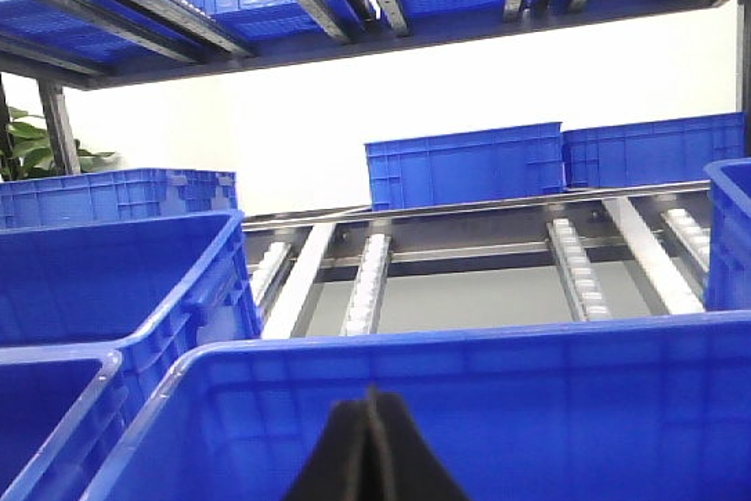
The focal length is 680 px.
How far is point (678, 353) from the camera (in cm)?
47.2
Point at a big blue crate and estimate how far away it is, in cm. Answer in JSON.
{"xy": [501, 164], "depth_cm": 151.2}
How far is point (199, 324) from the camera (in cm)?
66.2
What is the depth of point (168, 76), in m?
2.238
